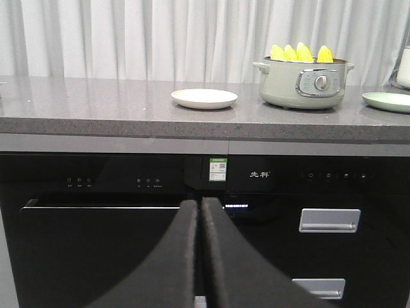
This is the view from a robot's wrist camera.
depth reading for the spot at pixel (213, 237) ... 89 mm
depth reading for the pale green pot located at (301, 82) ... 843 mm
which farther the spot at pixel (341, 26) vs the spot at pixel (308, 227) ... the spot at pixel (341, 26)
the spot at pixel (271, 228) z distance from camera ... 883 mm
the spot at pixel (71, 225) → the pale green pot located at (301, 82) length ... 716 mm
